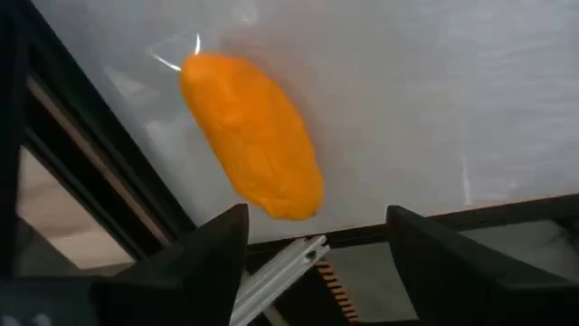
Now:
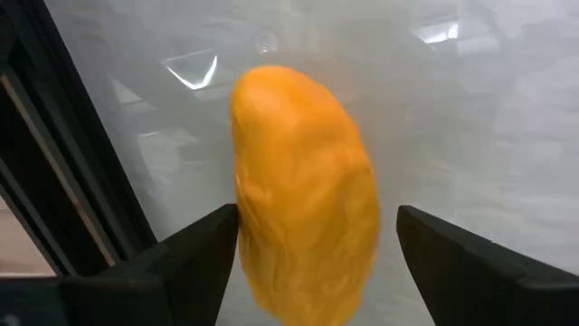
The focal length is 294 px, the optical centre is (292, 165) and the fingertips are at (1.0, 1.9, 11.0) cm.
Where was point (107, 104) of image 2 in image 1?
[111, 94]
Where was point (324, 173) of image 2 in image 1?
[256, 103]
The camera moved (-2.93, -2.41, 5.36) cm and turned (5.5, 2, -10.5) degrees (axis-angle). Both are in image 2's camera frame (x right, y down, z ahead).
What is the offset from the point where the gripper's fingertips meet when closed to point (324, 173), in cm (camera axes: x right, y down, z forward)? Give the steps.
In image 1: (256, 103)
Lens distortion: small
Without the rotation = (256, 103) rotated by (-5.5, -2, 10.5) degrees = (255, 125)
Shift in x = 255 - 324 = -69 px
Pixels from centre = 255 - 292 = -37 px
Depth = (focal length · move right - pixels from centre · move ahead) / shift = (294 · (-2.93) - (-37) · 5.36) / (-69) = (-861.42 - (-198.32)) / (-69) = -663.1 / (-69) = 9.6 cm
Right of the camera = (x - centre x) · depth / focal length = (324 - 292) · 9.6 / 294 = 1.0 cm
Down from the camera = (y - centre y) · depth / focal length = (173 - 165) · 9.6 / 294 = 0.3 cm
Offset = (right, down, depth) - fingertips = (1.0, 0.3, 9.6) - (1.0, 1.9, 11.0) = (0.0, -1.6, -1.4) cm
Between the fingers? no
